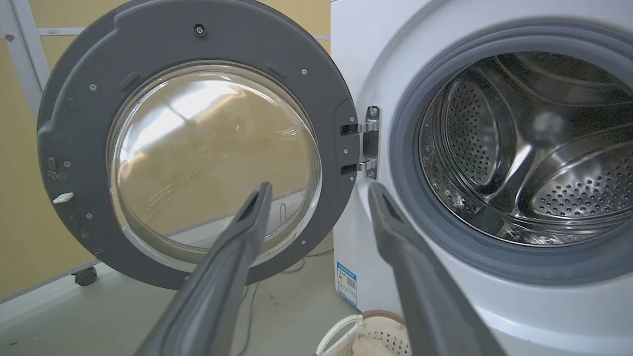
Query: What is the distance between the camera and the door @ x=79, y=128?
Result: 0.289 m
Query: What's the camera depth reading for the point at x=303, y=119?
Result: 0.374 m
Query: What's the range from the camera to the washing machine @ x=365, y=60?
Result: 0.408 m
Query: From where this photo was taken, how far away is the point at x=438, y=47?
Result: 0.333 m
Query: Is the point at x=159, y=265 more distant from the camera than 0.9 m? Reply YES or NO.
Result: NO
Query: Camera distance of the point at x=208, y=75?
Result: 0.314 m
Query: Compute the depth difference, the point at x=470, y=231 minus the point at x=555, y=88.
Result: -0.077 m
